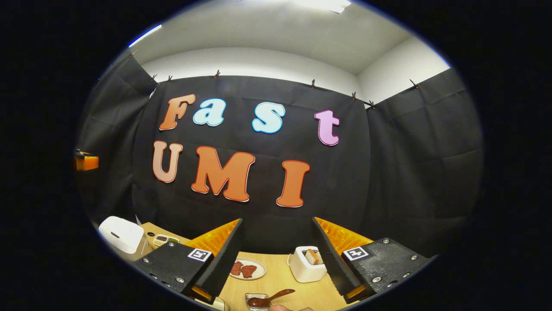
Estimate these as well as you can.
Q1. At what distance from the camera does the spot at x=219, y=218 appear? I need it in centimeters.
A1. 71.9 centimetres.

Q2. At what distance from the camera does the spot at x=281, y=242 appear? I need it in centimeters.
A2. 73.7 centimetres.

Q3. At what distance from the camera does the spot at x=194, y=232 appear? I need it in centimeters.
A3. 67.5 centimetres.

Q4. At what distance from the camera does the spot at x=350, y=103 appear? I need it in centimeters.
A4. 103.2 centimetres.

